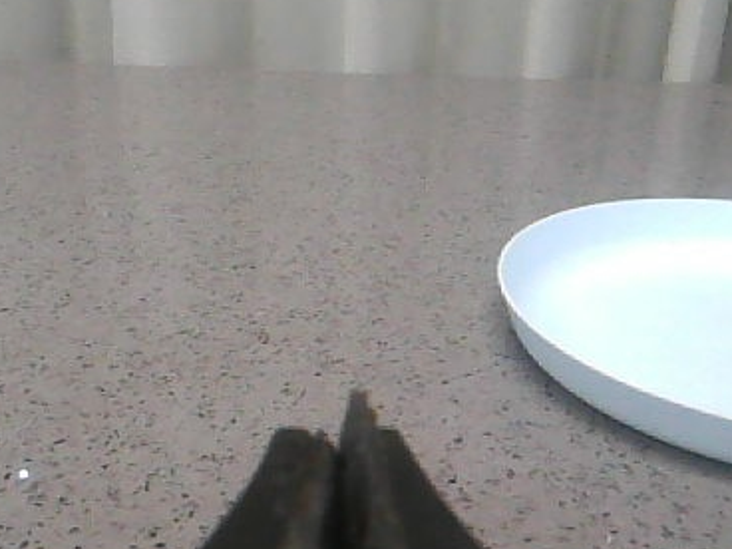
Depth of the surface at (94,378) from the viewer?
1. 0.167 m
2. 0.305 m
2. 0.305 m

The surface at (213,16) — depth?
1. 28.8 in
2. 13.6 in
1. 28.8 in

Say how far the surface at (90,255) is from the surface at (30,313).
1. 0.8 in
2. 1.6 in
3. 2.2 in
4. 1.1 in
3. 2.2 in

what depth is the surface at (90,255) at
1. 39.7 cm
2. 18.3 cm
1. 39.7 cm

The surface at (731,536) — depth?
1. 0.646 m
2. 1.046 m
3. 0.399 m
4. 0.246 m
4. 0.246 m

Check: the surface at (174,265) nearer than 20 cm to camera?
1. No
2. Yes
1. No

